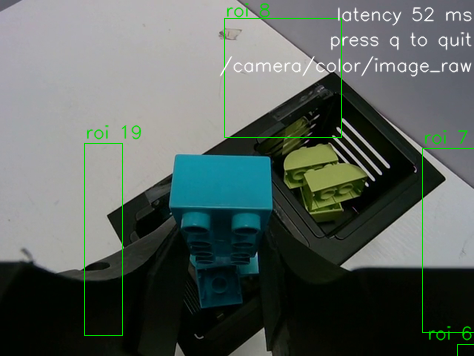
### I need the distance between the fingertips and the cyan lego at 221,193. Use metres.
Roughly 0.057 meters

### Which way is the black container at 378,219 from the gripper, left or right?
Right

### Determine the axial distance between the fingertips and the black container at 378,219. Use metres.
Roughly 0.011 meters

